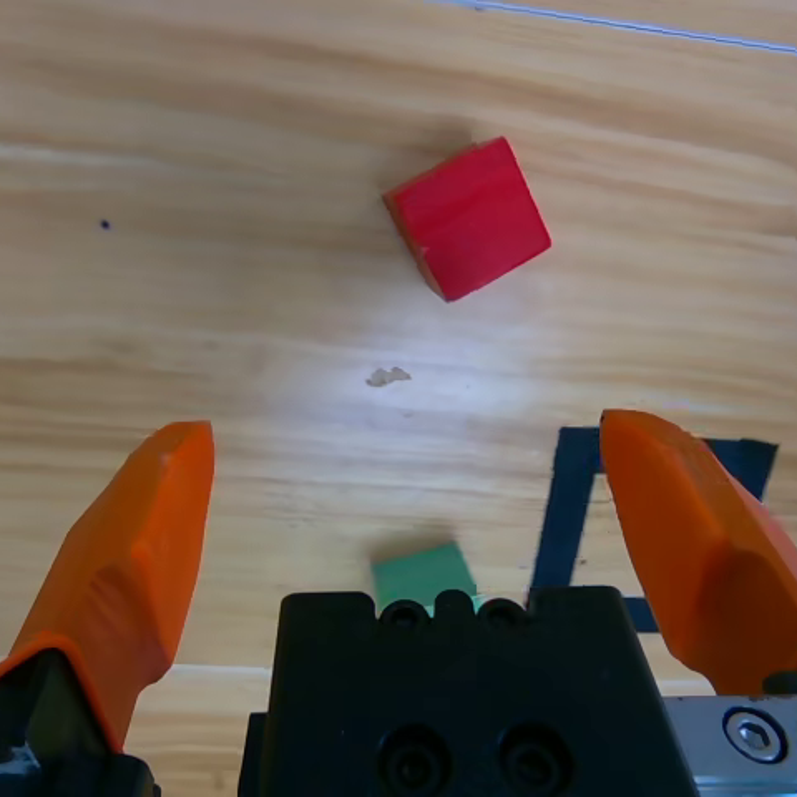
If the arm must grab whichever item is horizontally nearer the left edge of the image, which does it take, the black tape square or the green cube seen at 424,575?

the green cube

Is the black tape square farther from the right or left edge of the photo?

left

